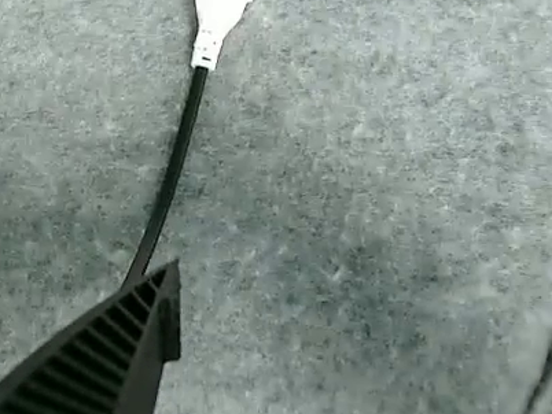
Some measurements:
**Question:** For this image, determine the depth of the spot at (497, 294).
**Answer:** approx. 0.224 meters

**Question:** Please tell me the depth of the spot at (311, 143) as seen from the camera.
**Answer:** approx. 0.239 meters

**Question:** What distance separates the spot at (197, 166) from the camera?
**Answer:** approx. 0.237 meters

